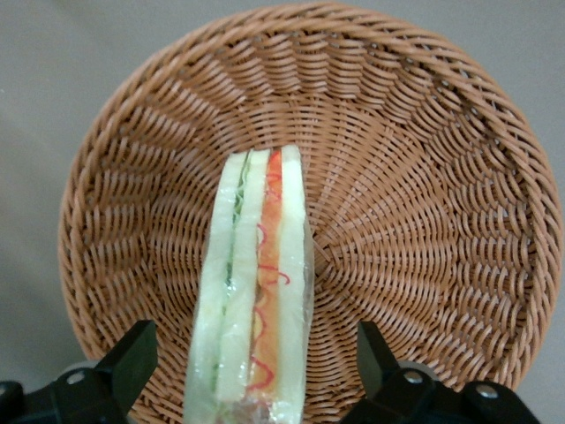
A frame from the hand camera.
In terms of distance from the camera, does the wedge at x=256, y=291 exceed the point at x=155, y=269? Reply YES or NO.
NO.

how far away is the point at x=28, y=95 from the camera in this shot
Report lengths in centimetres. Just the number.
24

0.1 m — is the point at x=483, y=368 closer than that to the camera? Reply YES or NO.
NO.

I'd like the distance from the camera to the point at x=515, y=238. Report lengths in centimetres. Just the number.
20

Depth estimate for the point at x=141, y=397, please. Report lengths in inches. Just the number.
9

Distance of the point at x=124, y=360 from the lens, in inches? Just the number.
5

